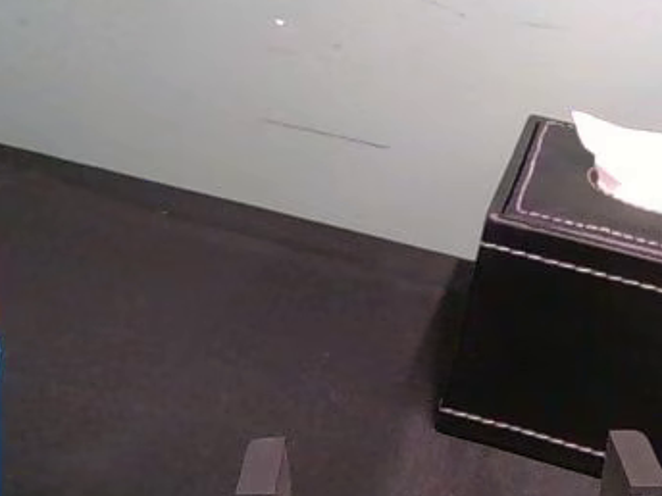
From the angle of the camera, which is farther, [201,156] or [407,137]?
[201,156]

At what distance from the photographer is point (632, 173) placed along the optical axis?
0.910 feet

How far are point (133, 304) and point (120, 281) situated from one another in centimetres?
2.1

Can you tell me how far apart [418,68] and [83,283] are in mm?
381

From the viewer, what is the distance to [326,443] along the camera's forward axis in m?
0.28

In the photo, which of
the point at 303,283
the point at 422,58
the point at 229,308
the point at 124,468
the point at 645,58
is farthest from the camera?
the point at 422,58

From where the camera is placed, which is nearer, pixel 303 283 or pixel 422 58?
pixel 303 283

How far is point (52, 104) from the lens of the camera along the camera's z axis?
0.79 metres

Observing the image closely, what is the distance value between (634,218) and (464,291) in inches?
5.44

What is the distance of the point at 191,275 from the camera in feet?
1.22

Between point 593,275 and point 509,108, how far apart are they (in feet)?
1.36

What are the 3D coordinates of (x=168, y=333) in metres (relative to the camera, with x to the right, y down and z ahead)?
(-0.069, 0.037, 0.332)

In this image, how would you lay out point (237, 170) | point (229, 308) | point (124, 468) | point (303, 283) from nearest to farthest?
point (124, 468)
point (229, 308)
point (303, 283)
point (237, 170)

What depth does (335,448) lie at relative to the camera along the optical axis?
27.9cm

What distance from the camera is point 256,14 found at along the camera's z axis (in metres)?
0.67

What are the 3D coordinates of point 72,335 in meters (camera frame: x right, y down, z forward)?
(-0.107, 0.037, 0.324)

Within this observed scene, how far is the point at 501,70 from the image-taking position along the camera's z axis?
0.62 m

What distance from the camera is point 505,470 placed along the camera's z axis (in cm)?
27.7

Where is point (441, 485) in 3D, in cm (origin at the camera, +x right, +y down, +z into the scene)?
(4.0, 8.6, 26.7)

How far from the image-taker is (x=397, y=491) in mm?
263

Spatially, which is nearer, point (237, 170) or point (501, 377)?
point (501, 377)

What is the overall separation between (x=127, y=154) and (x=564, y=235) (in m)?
0.61
